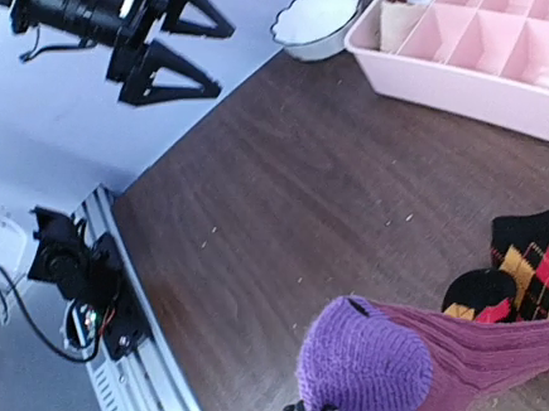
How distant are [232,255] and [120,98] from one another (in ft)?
0.728

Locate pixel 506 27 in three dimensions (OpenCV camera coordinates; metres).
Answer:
(0.258, -0.200, 0.401)

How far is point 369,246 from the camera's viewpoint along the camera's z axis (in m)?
0.414

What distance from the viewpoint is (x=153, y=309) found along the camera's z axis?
50.8cm

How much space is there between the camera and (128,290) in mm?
530

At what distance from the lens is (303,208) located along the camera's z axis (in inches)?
18.67

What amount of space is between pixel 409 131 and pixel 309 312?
0.742ft

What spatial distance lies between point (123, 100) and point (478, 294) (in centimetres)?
34.6

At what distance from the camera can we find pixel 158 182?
0.624 meters

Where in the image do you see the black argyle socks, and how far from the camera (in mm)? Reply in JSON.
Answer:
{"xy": [534, 266], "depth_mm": 319}

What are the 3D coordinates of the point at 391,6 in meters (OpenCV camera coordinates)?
(0.130, -0.224, 0.434)

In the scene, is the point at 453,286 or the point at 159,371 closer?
the point at 453,286

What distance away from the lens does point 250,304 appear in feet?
1.461

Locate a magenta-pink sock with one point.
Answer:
(490, 361)

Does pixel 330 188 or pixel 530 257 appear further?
pixel 330 188

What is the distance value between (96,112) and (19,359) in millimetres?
417

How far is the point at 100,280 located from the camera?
50.7cm

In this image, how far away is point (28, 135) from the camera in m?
0.579

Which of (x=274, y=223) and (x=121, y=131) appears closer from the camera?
(x=274, y=223)
